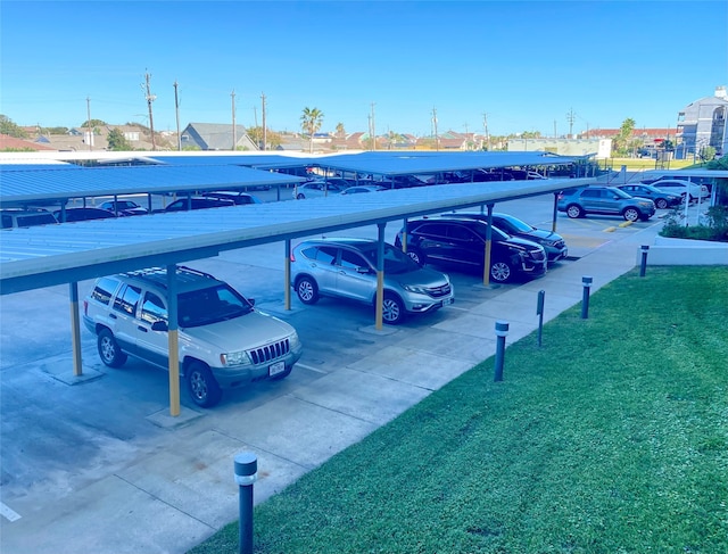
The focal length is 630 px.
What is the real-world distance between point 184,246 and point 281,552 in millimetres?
3679

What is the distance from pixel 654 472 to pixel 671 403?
73.2 inches

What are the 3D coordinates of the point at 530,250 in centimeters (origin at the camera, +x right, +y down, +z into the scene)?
(439, -69, 1670)

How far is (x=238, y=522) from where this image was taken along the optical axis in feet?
19.5

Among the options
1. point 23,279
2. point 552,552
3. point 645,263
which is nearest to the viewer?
point 552,552

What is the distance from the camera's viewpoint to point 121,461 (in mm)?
7434

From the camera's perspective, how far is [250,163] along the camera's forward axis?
31.9 meters

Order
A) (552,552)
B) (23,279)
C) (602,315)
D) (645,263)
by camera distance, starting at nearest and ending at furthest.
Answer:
1. (552,552)
2. (23,279)
3. (602,315)
4. (645,263)

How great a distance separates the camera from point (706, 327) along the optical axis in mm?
10586

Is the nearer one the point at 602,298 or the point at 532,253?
the point at 602,298

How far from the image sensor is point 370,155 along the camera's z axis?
3784 cm

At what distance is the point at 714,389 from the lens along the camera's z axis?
773 centimetres

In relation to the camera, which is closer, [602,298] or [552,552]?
[552,552]

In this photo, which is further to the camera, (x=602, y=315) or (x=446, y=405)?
(x=602, y=315)

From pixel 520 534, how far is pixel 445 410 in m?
3.02

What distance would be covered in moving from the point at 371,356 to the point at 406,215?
284cm

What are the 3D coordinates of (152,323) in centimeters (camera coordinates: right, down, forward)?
(-315, 70, 946)

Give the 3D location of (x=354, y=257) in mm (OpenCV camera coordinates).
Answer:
(-212, -424, 13898)

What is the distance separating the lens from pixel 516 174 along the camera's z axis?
138ft

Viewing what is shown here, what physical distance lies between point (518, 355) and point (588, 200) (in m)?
21.8

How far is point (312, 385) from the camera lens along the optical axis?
32.0ft

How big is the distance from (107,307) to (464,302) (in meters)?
7.95

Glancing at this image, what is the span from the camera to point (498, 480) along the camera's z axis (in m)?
6.02
